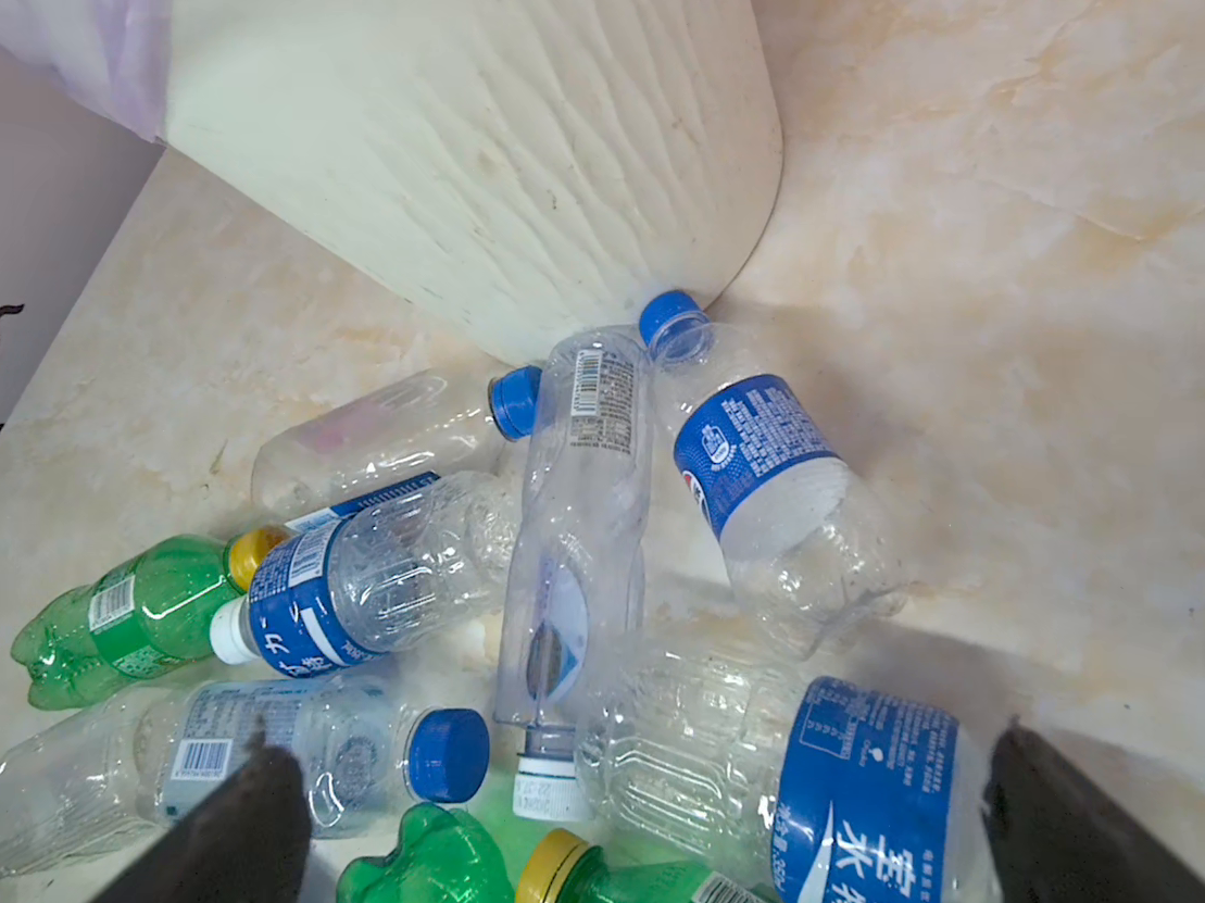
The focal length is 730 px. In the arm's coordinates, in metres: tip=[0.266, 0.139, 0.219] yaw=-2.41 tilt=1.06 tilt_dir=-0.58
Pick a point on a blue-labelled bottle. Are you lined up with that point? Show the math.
Blue-labelled bottle: pixel (852, 800)
Going straight down, the gripper lands at: (839, 798)
Gap right in the picture: about 0.004 m
Gap up in the picture: about -0.001 m
Picture right, in the arm's axes = (cos(yaw), sin(yaw)) = (cos(-2.41), sin(-2.41)) = (-0.744, -0.668)
Picture up, in the arm's axes = (-sin(yaw), cos(yaw)) = (0.668, -0.744)
Move = gap right * picture right + gap up * picture up = 0.004 * (-0.744, -0.668) + (-0.001) * (0.668, -0.744) = (-0.004, -0.002) m
Target = tip + move = (0.266, 0.139) + (-0.004, -0.002) = (0.262, 0.137) m
Distance to move = sqrt((-0.004)^2 + (-0.002)^2) = 0.004 m
Lined up (within 0.02 m)? 0.004 < 0.02, so yes
